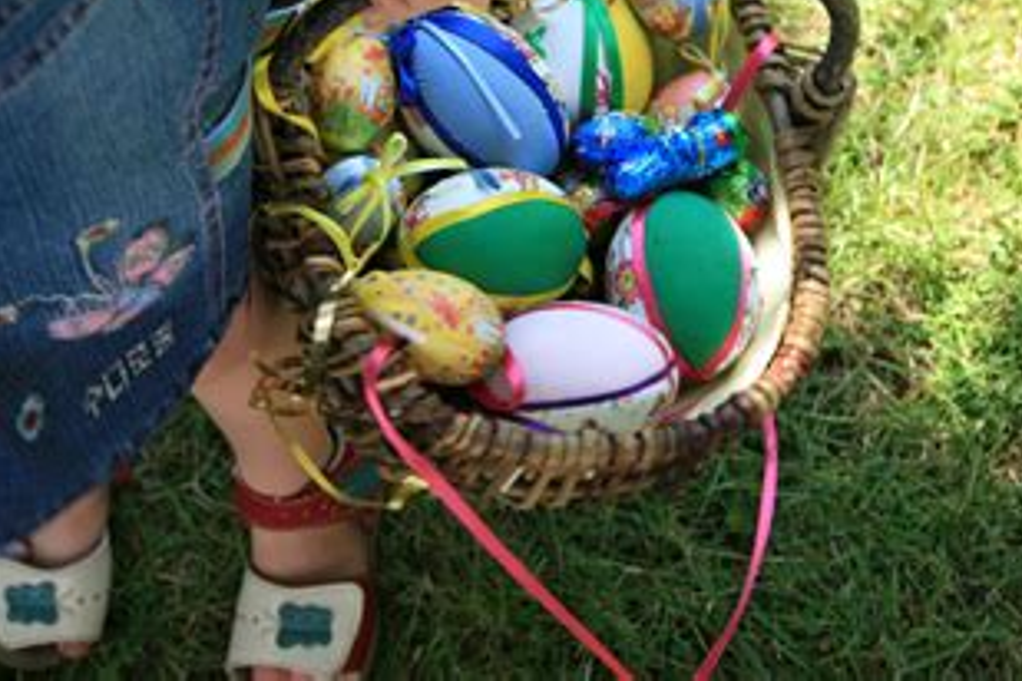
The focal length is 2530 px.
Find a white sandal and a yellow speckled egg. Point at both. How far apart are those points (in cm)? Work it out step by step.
White sandal: at (34, 606), depth: about 114.3 cm
Yellow speckled egg: at (438, 322), depth: about 99.2 cm
Gap in the image plane: about 22.9 cm
Depth gap = 114.3 - 99.2 = 15.1 cm
Total distance = sqrt(gap in the image plane^2 + depth gap^2) = sqrt(22.9^2 + 15.1^2) = 27.4 cm
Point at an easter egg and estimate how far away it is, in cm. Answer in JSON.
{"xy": [583, 368], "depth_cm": 102.1}
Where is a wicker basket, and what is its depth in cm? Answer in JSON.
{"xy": [487, 438], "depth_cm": 95.9}
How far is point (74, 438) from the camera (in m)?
0.942
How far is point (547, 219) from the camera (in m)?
1.068
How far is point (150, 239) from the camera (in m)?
0.905
